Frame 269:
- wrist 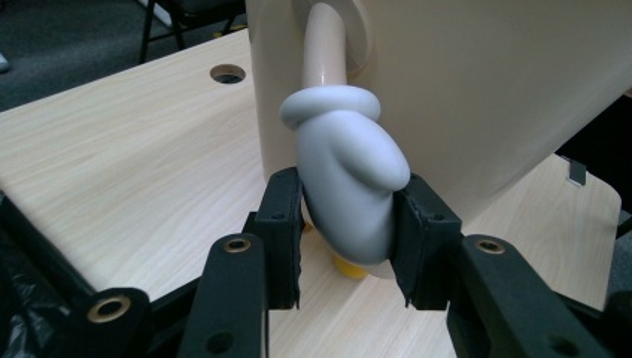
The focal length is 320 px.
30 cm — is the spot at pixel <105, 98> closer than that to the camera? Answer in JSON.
{"answer": false}
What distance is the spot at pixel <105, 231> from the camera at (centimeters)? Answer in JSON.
{"answer_cm": 28.7}
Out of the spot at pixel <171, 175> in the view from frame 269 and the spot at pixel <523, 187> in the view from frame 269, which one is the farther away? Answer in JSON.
{"answer": "spot at pixel <523, 187> in the view from frame 269"}
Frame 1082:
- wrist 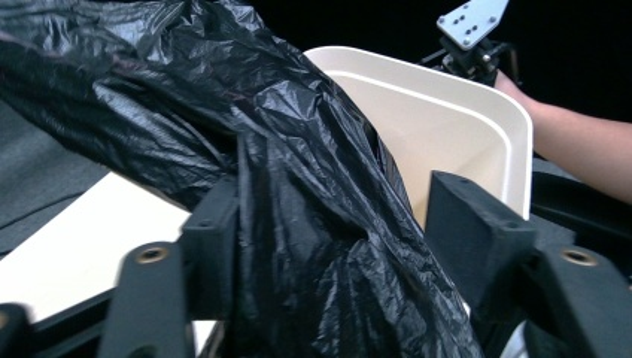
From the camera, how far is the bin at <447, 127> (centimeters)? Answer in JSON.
{"answer_cm": 26.2}
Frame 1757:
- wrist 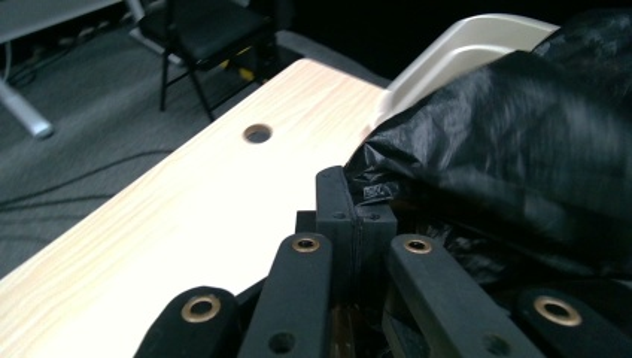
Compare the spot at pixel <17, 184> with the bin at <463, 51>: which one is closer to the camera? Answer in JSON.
{"answer": "bin at <463, 51>"}
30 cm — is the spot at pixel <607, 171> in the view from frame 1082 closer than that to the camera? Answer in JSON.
{"answer": false}
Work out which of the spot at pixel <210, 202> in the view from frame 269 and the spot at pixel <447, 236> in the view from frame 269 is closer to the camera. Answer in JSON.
{"answer": "spot at pixel <447, 236> in the view from frame 269"}
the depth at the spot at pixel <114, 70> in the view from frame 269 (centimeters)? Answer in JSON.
{"answer_cm": 138.9}
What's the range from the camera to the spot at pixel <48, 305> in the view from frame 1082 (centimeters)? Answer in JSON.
{"answer_cm": 40.6}
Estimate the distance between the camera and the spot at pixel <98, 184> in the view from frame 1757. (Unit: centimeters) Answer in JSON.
{"answer_cm": 128.5}
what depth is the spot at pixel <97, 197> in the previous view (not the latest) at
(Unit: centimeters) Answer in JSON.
{"answer_cm": 52.1}
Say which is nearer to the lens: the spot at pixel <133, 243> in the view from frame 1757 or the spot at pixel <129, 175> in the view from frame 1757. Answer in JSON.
{"answer": "spot at pixel <133, 243> in the view from frame 1757"}
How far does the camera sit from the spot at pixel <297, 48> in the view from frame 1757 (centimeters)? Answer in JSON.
{"answer_cm": 181.1}
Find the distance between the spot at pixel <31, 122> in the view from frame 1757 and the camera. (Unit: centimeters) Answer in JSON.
{"answer_cm": 143.6}
